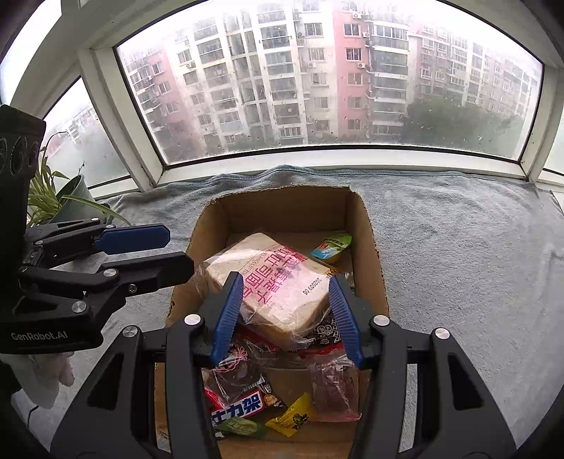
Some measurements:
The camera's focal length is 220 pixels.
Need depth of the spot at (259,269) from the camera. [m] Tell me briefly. The distance between the lens and the spot at (259,269) is 0.183 m.
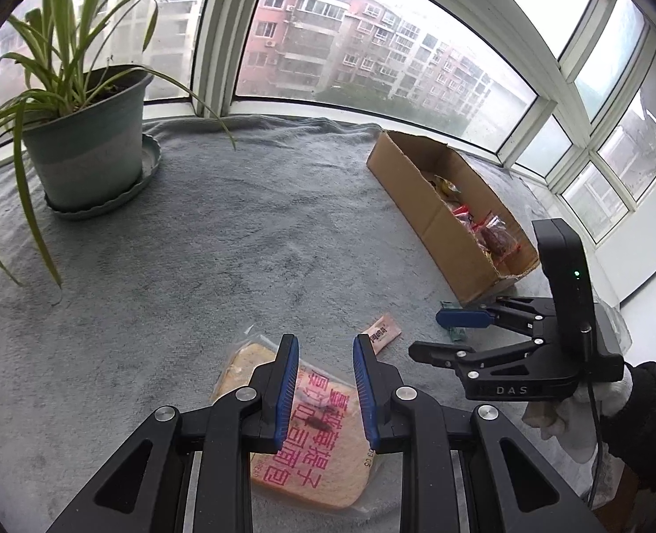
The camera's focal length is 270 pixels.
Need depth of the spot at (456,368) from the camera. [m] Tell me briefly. The distance between the lens and the spot at (456,368) is 0.167 m.
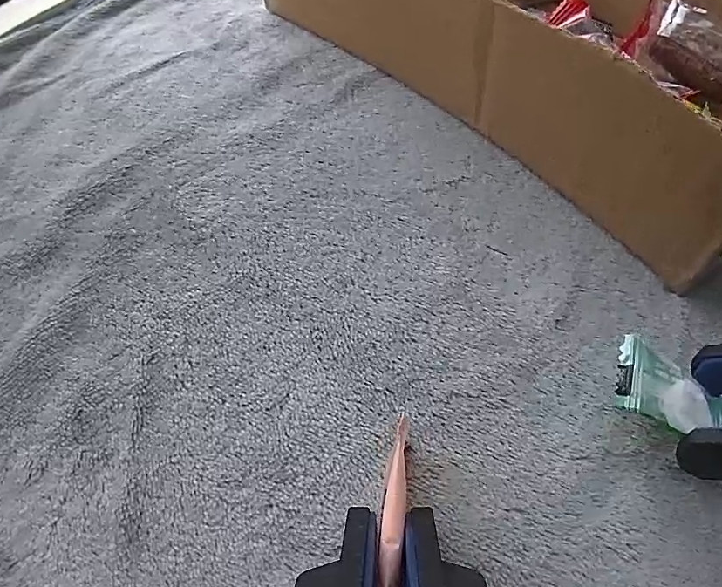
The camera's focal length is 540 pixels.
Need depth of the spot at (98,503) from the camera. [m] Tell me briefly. The distance between the lens and the spot at (98,503) is 0.120 m.
